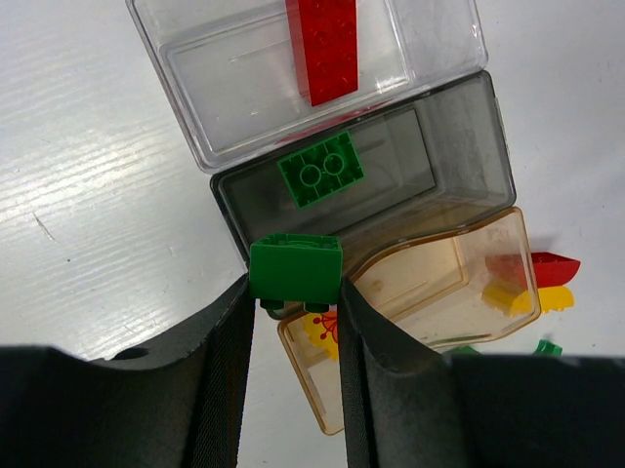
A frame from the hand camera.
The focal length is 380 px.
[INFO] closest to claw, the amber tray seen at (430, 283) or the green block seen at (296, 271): the green block
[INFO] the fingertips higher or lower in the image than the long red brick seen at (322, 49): lower
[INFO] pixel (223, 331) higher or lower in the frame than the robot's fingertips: lower
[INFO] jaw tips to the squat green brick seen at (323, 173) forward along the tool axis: 9.6 centimeters
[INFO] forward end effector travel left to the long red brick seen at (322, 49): 12.5 centimeters
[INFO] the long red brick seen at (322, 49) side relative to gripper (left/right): right
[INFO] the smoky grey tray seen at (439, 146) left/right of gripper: right
